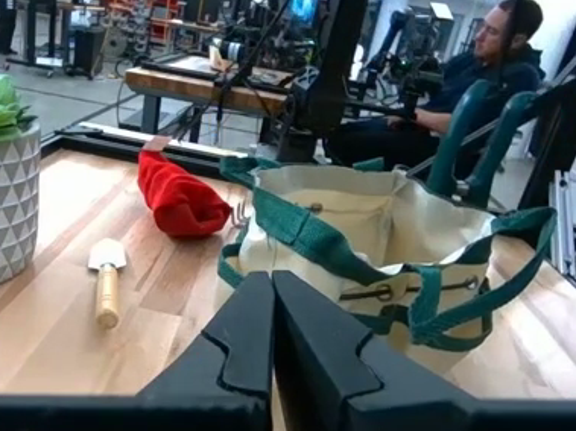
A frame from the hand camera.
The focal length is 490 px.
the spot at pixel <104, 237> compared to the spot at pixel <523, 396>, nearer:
The spot at pixel <523, 396>.
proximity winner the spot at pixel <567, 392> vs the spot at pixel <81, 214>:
The spot at pixel <567, 392>.
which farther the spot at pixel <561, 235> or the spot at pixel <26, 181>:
The spot at pixel <561, 235>.
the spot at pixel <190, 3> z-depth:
3845 mm.
